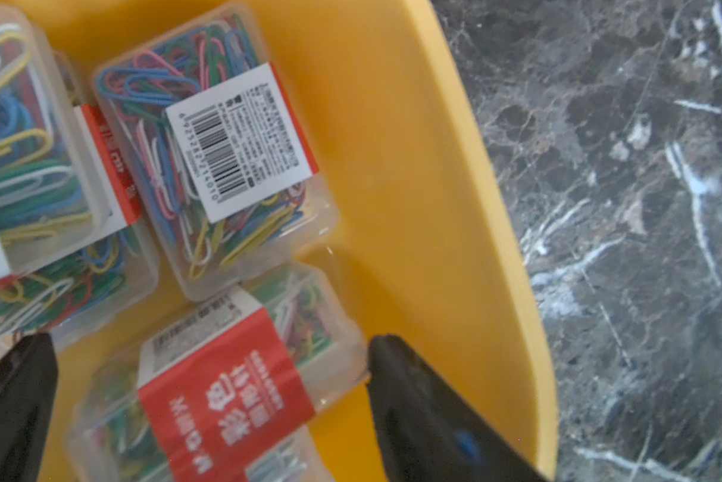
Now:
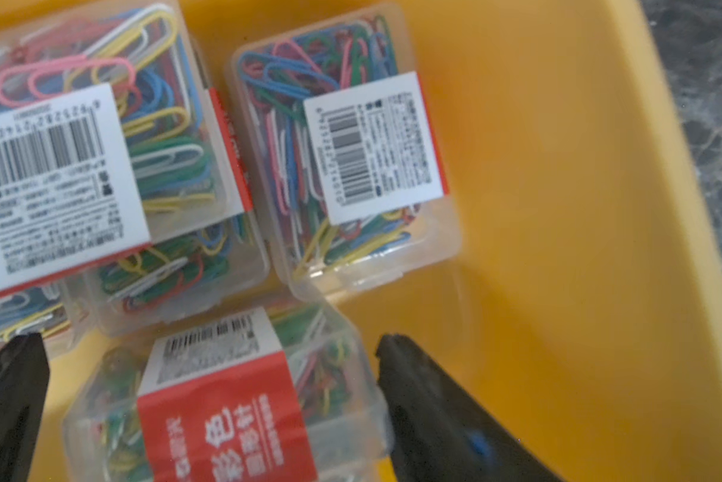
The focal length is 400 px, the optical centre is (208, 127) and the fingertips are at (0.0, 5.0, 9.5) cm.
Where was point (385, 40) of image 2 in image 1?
[243, 36]
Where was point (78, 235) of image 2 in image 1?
out of view
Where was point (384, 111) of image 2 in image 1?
[245, 105]
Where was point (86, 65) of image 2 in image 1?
out of view
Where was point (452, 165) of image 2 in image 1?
[317, 145]
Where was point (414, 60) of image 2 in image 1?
[267, 52]
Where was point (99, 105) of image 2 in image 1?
out of view
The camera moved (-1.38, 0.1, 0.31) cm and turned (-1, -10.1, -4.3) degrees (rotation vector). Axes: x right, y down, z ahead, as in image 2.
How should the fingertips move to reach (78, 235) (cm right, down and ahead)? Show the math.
Match in image 1: out of view, so can't triangulate
Depth ≈ 7.8 cm
Right of the camera = (x − centre x) × depth ÷ focal length = (78 − 208) × 7.8 ÷ 400 = -2.5 cm
Down from the camera = (y − centre y) × depth ÷ focal length = (235 − 127) × 7.8 ÷ 400 = 2.1 cm
Offset = (right, down, depth) − fingertips = (-2.5, 2.1, 7.8) − (0.0, 5.0, 9.5) = (-2.5, -2.9, -1.7) cm
If I closed now, would that point be between the fingertips? no
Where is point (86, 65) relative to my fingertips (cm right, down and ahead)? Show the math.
Match in image 1: out of view, so can't triangulate
Depth ≈ 8.1 cm
Right of the camera = (x − centre x) × depth ÷ focal length = (86 − 208) × 8.1 ÷ 400 = -2.5 cm
Down from the camera = (y − centre y) × depth ÷ focal length = (65 − 127) × 8.1 ÷ 400 = -1.3 cm
Offset = (right, down, depth) − fingertips = (-2.5, -1.3, 8.1) − (0.0, 5.0, 9.5) = (-2.5, -6.3, -1.4) cm
If I closed now, would that point be between the fingertips? no
